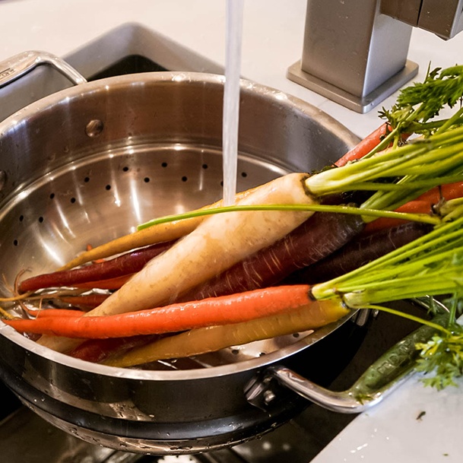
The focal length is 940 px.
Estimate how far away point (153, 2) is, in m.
0.862
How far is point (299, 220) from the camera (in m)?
0.551
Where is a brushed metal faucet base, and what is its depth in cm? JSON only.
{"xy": [350, 97], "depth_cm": 74.0}
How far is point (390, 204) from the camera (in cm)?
53.8
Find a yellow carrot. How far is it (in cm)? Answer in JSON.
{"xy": [234, 333], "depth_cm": 57.5}
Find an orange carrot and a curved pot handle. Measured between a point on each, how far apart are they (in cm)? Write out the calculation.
Orange carrot: pixel (172, 316), depth: about 56.4 cm
Curved pot handle: pixel (359, 391), depth: about 51.6 cm
Gap across the image: about 11.2 cm
Depth gap = 56.4 - 51.6 = 4.8 cm
Distance = sqrt(gap across the image^2 + depth gap^2) = sqrt(11.2^2 + 4.8^2) = 12.2 cm
